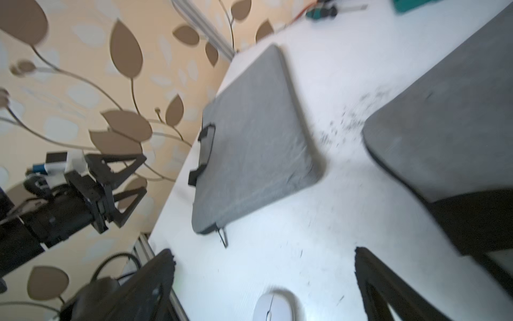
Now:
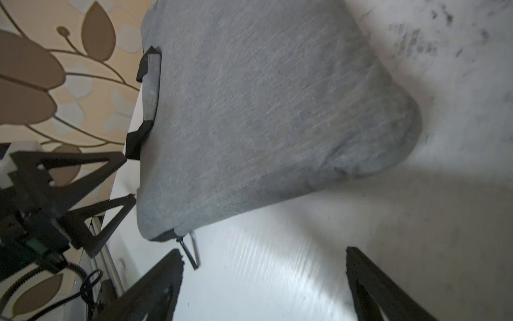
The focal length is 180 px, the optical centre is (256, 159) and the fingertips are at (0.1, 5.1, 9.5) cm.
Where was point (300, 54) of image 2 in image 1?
[283, 141]
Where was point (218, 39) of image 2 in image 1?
[250, 128]
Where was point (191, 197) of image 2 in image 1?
[230, 201]
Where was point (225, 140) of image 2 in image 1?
[250, 173]
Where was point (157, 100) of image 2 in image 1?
[210, 153]
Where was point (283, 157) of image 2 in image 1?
[273, 179]
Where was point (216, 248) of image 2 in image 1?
[239, 235]
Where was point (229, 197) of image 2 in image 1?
[249, 199]
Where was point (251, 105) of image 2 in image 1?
[262, 158]
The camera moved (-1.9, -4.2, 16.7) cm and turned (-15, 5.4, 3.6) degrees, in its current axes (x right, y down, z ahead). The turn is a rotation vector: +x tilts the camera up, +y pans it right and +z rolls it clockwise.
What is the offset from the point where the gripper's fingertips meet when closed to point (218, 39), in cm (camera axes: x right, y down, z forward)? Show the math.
In image 1: (250, 128)
Lens distortion: small, but non-square pixels can throw off triangulation
Estimated depth ≈ 16.9 cm
Right of the camera ≈ -3.6 cm
Down from the camera ≈ -10.5 cm
From the fingertips = (right, down, depth) - fingertips = (-3.6, -10.5, 16.9) - (0.1, 5.1, 9.5) = (-3.7, -15.6, 7.4) cm
Between the fingers? no
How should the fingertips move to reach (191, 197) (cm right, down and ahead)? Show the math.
In image 1: (230, 201)
Lens distortion: small
With the camera's turn undone = (230, 201) rotated by (15, -5.4, -3.6) degrees = (214, 155)
Disparity in y = 155 - 197 = -42 px
Pixels from centre = 155 - 159 = -4 px
Depth = (focal length * move down - pixels from centre * move ahead) / disparity = (180 * (-4.2) - (-4) * 16.7) / (-42) = (-756 - (-66.8)) / (-42) = -689.2 / (-42) = 16.4 cm
Right of the camera ≈ -5.9 cm
Down from the camera ≈ 3.2 cm
From the fingertips = (right, down, depth) - fingertips = (-5.9, 3.2, 16.4) - (0.1, 5.1, 9.5) = (-6.0, -1.9, 6.9) cm
Between the fingers? no
